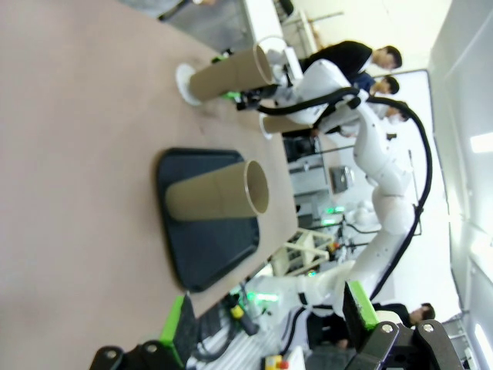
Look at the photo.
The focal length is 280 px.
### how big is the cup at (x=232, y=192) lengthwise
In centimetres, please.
Looks like 17.0 centimetres.

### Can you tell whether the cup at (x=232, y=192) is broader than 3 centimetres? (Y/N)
Y

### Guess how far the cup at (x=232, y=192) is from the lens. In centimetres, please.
I'd say 38.9 centimetres.

